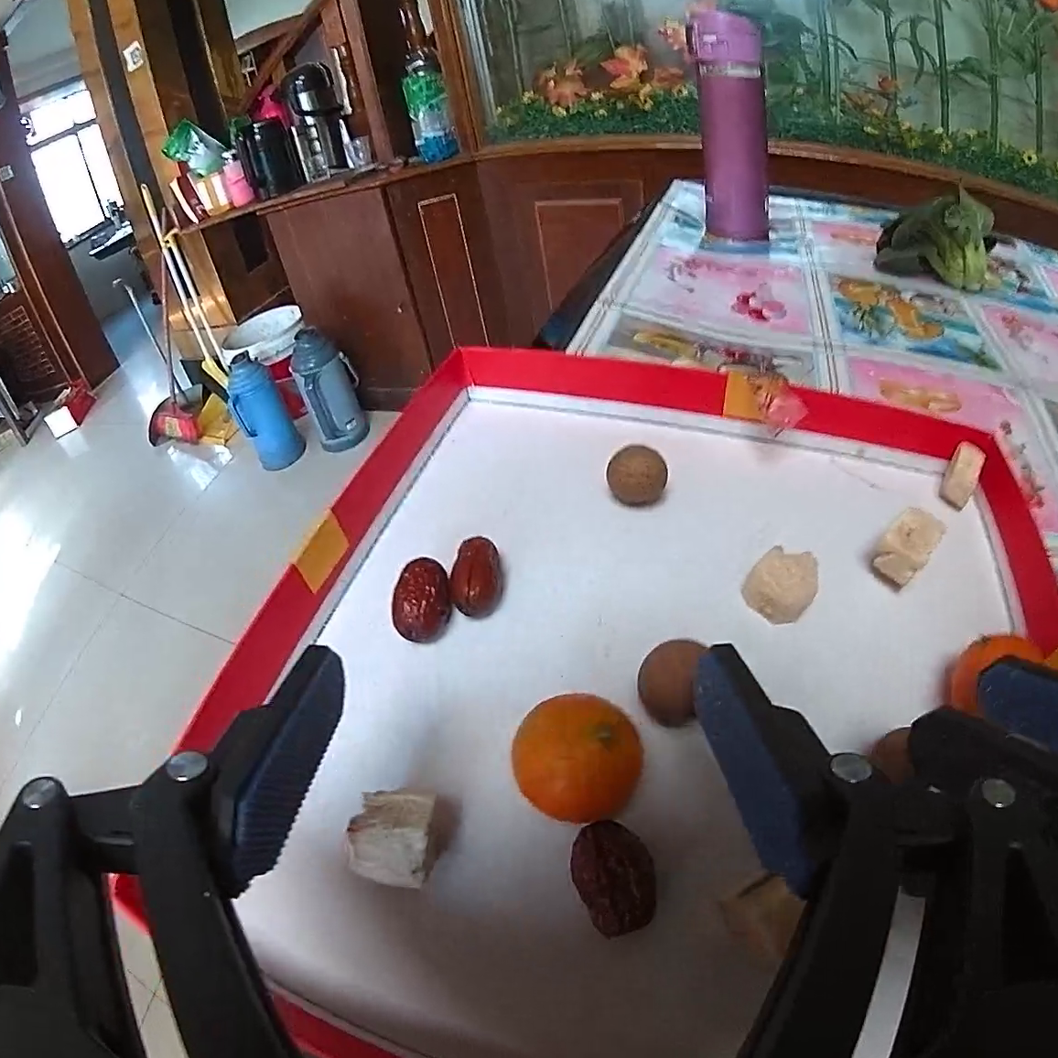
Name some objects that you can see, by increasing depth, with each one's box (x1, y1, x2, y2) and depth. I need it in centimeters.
1. beige dried root chunk: [719, 873, 805, 967], 9.0 cm
2. dried red date: [570, 820, 656, 937], 10.8 cm
3. beige dried root chunk: [346, 790, 439, 889], 11.0 cm
4. beige dried root chunk: [872, 507, 945, 588], 15.7 cm
5. beige dried root chunk: [741, 545, 818, 624], 16.2 cm
6. dried red date: [392, 558, 451, 643], 17.2 cm
7. dried red date: [450, 536, 502, 618], 17.8 cm
8. beige dried root chunk: [940, 442, 986, 509], 18.4 cm
9. green leafy vegetable: [875, 187, 994, 291], 32.2 cm
10. purple water bottle: [689, 11, 769, 243], 32.9 cm
11. black coffee machine: [277, 63, 348, 182], 125.1 cm
12. blue thermos: [228, 352, 305, 471], 146.0 cm
13. blue thermos: [290, 328, 369, 452], 148.3 cm
14. white bucket: [221, 305, 303, 365], 160.1 cm
15. red dustpan: [148, 257, 201, 447], 182.5 cm

